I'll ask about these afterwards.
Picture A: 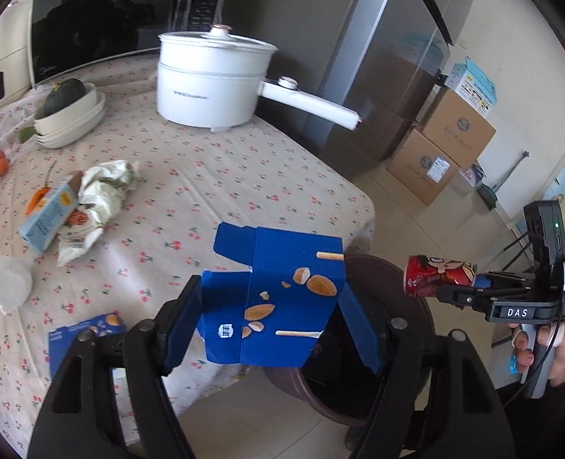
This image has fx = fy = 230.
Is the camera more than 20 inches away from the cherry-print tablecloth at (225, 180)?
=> nope
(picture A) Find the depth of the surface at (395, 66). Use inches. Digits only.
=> 17.6
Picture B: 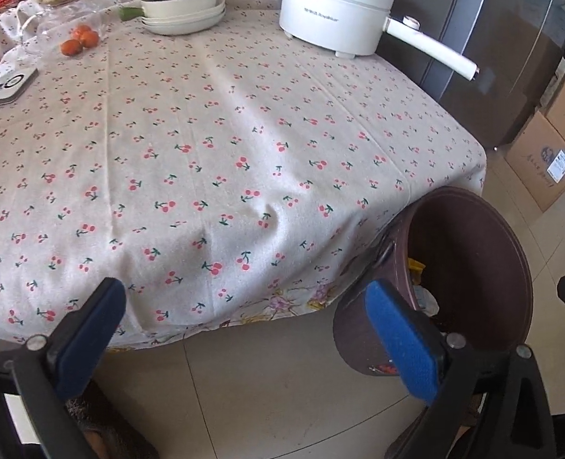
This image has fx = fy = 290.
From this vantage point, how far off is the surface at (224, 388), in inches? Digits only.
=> 17.1
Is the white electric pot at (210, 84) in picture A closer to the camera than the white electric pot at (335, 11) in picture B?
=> yep
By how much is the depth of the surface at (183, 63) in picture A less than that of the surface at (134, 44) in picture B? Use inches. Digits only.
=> 4.6
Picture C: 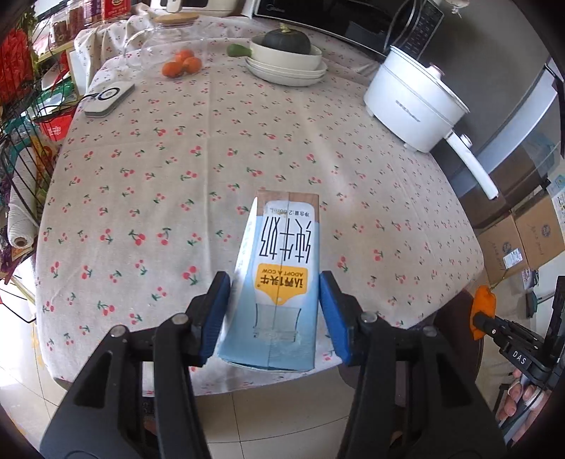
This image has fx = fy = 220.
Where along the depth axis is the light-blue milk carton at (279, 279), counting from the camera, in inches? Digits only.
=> 4.3
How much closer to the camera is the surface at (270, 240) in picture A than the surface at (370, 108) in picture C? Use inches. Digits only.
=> 11.2
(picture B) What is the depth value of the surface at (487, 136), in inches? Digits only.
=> 32.7
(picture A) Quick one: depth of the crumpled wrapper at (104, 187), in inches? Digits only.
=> 7.8
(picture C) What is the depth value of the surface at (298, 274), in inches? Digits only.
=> 4.3
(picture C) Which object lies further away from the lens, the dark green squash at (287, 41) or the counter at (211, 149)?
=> dark green squash
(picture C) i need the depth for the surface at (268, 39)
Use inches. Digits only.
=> 12.3
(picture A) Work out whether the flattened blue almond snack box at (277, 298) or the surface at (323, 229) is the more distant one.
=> surface at (323, 229)
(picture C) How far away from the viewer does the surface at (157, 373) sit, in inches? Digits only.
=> 1.8
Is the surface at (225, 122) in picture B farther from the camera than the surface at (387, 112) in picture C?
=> nope
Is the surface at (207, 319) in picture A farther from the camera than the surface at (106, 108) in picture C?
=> nope
